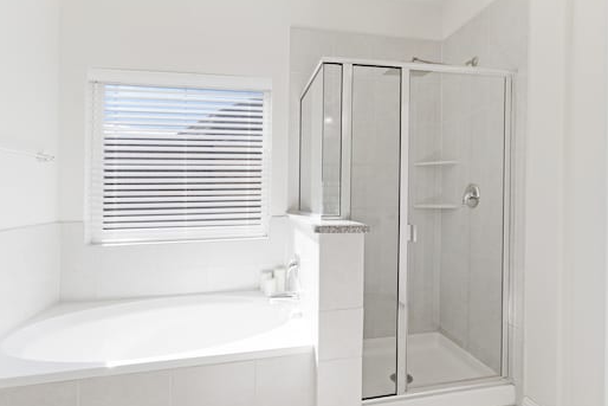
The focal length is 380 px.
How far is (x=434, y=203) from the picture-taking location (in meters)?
2.04

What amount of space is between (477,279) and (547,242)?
1.63ft

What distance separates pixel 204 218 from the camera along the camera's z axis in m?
2.65

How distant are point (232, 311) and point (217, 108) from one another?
1333 millimetres

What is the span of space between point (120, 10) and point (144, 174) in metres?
1.03

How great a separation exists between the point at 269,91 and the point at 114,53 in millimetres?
971

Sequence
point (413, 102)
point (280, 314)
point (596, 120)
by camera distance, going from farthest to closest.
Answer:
point (280, 314) → point (413, 102) → point (596, 120)

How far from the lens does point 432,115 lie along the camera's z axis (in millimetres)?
1981

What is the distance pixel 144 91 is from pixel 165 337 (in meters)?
1.54

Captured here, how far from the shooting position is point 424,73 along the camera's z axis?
1.96 meters

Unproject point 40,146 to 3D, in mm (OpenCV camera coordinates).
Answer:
(-1446, -318, 2205)

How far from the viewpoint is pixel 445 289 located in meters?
2.15

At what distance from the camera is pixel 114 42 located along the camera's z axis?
7.90 feet

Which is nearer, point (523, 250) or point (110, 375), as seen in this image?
point (110, 375)

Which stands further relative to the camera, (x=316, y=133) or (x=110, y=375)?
(x=316, y=133)

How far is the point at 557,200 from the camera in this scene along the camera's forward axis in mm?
1727

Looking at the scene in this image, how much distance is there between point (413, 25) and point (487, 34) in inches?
25.1

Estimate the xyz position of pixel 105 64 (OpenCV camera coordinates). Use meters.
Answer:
(-1.22, -0.86, 2.41)

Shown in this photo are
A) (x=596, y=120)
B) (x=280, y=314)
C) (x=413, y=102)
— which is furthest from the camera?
(x=280, y=314)

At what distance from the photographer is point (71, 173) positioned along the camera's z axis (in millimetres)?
2423

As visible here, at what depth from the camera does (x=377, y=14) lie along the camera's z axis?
269 cm

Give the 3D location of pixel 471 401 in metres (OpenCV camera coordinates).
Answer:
(0.88, 1.04, 2.01)
